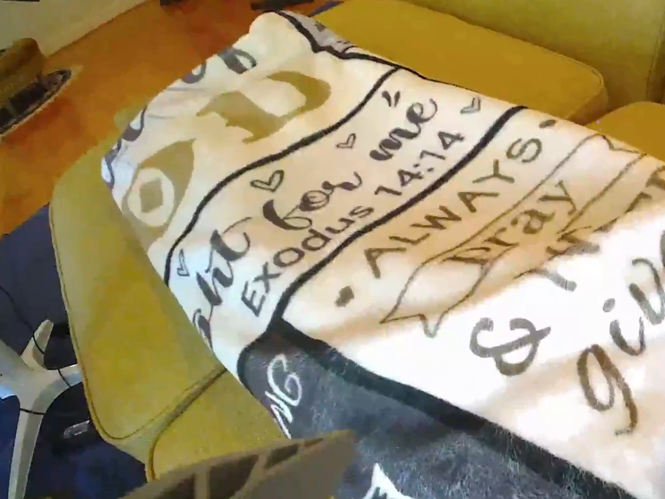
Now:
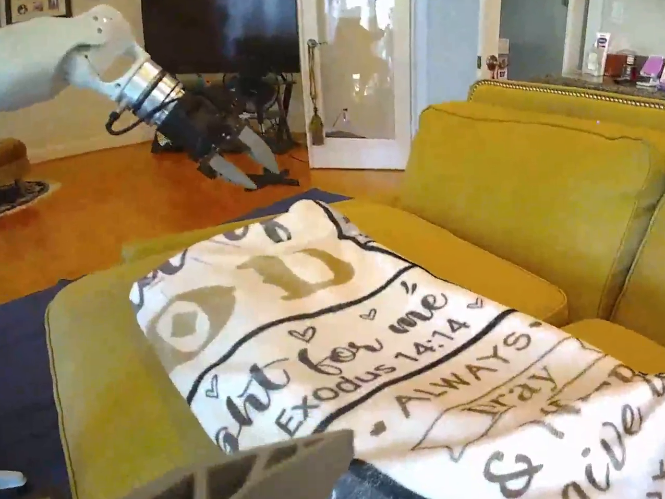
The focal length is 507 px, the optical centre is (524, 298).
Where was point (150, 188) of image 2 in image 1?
[167, 43]
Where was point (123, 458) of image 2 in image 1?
[123, 354]
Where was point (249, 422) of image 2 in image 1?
[218, 301]
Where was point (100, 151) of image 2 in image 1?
[112, 20]
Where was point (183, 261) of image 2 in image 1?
[143, 122]
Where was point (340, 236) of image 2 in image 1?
[315, 49]
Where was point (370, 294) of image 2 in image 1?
[348, 116]
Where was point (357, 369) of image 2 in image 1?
[329, 217]
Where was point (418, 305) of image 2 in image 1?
[402, 120]
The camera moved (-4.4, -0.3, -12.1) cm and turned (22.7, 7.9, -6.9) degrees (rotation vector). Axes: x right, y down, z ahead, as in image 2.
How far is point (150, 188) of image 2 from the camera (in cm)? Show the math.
In image 1: (167, 43)
Lens distortion: too large to triangulate
Estimated depth: about 329.3 cm
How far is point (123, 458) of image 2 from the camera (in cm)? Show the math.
In image 1: (123, 354)
Lens distortion: too large to triangulate
Estimated depth: about 46.3 cm
